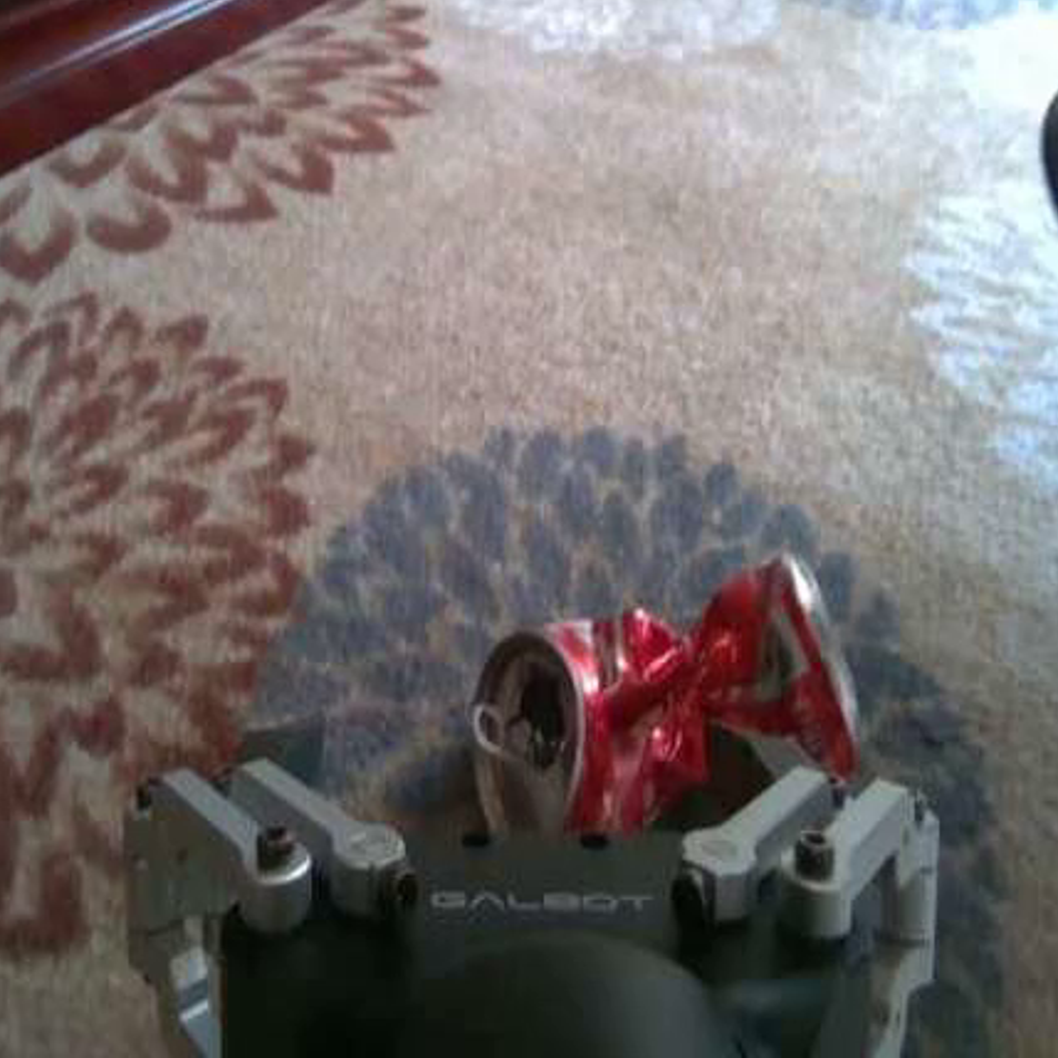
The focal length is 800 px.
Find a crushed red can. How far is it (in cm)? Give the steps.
Pixel: (594, 713)
Edges: (476, 750), (841, 659)
Span in pixels = √((841 − 476)² + (750 − 659)²) = 376 px
Physical span ≈ 10.3 cm
Depth = focal length × physical span / span in pixels = 800 × 10.3 / 376 = 21.9 cm
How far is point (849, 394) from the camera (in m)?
0.383
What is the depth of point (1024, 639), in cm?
29.3
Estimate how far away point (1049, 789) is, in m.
0.256
